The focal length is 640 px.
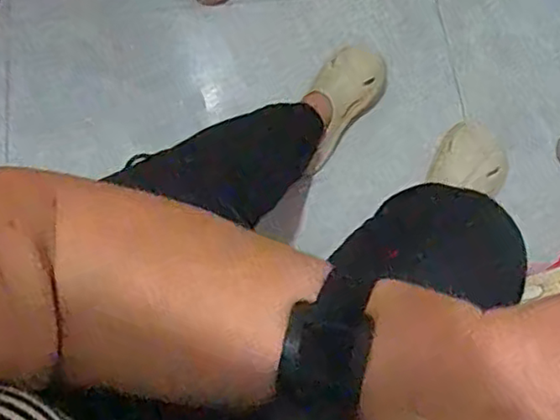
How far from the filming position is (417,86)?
1.232m

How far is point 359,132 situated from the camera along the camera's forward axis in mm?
1277

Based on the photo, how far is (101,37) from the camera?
1.174 meters

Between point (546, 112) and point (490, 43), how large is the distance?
0.614ft

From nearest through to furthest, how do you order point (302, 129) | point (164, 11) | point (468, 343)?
1. point (468, 343)
2. point (302, 129)
3. point (164, 11)

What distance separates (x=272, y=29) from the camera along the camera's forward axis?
1.223m

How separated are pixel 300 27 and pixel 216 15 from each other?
166mm

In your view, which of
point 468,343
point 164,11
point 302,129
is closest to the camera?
point 468,343

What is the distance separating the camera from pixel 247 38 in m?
1.225

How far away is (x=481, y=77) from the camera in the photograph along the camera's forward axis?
122.8cm

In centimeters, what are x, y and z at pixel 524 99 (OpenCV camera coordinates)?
(49.6, -22.4, 125.2)

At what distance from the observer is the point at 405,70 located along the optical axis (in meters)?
1.234

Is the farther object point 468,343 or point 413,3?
point 413,3

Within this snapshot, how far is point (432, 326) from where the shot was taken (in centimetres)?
25.4

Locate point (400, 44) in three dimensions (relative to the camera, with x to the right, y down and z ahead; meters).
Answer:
(0.239, -0.327, 1.231)

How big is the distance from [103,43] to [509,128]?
79.4 centimetres

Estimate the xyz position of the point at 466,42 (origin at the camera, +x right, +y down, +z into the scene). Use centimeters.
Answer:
(36.6, -32.9, 121.5)

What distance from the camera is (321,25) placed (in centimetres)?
123.8

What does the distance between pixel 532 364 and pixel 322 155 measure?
85.5cm

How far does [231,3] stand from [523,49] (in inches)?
23.03

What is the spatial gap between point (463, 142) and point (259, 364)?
722mm

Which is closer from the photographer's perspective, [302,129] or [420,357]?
[420,357]

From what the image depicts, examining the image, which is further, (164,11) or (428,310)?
(164,11)
